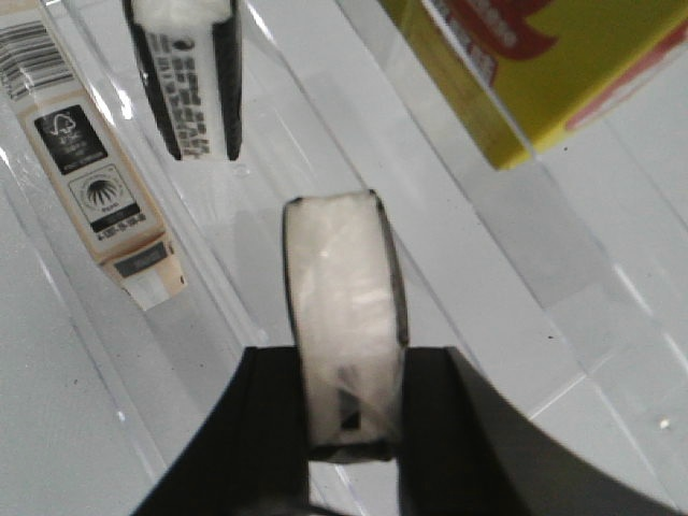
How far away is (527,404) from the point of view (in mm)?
271

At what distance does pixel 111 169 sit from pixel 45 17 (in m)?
0.059

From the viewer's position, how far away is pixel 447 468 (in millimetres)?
82

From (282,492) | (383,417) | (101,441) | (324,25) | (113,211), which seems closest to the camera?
(282,492)

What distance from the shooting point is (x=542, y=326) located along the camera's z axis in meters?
0.285

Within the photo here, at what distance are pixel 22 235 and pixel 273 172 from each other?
119 millimetres

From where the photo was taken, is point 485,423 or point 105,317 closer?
point 485,423

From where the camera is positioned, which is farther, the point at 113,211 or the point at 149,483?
the point at 149,483

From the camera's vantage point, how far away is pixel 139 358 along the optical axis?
238 mm

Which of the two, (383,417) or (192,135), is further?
(192,135)

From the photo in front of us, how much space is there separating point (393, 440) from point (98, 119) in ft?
0.459

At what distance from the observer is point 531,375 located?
27.6 centimetres

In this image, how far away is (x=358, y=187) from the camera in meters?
0.284

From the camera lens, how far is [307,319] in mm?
100

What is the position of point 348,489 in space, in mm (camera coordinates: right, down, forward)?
(4, 110, 241)

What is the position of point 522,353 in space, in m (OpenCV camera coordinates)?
(0.095, 0.056, 0.278)

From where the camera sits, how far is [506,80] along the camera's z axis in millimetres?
111

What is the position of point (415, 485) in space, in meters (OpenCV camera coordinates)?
(0.011, 0.035, 0.079)

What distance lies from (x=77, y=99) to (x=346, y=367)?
134mm

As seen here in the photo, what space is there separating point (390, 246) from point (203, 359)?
164mm

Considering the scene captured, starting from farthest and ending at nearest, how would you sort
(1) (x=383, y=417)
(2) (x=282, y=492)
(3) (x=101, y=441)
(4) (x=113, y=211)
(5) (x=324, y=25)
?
1. (5) (x=324, y=25)
2. (3) (x=101, y=441)
3. (4) (x=113, y=211)
4. (1) (x=383, y=417)
5. (2) (x=282, y=492)

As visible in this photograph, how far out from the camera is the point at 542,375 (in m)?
0.277

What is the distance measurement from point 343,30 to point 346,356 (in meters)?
0.256
